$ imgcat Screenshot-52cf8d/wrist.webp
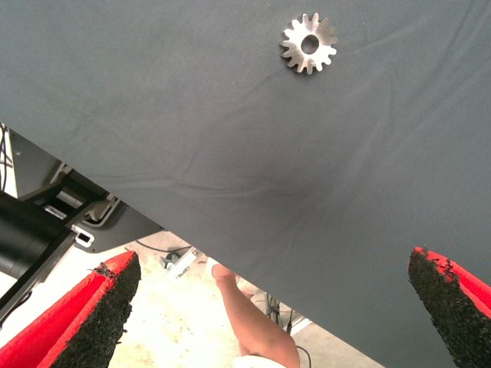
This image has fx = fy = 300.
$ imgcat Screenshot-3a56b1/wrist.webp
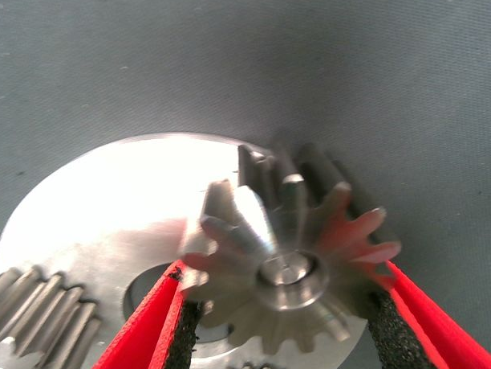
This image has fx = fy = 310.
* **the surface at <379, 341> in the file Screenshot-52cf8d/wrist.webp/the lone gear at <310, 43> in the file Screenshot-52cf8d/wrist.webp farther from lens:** The surface at <379, 341> in the file Screenshot-52cf8d/wrist.webp.
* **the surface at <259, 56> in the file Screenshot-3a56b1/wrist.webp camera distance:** 85 mm.
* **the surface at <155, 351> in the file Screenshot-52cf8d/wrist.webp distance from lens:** 1572 mm.
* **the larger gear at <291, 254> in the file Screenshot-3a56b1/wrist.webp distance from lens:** 72 mm.
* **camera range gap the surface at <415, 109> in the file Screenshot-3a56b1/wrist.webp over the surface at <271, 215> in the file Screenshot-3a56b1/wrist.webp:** 30 mm.
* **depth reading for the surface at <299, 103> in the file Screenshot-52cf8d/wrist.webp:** 306 mm.
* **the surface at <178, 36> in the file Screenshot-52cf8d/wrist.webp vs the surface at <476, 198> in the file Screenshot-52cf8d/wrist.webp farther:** The surface at <476, 198> in the file Screenshot-52cf8d/wrist.webp.
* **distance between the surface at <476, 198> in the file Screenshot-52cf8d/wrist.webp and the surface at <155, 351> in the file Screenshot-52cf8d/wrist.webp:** 1708 mm.
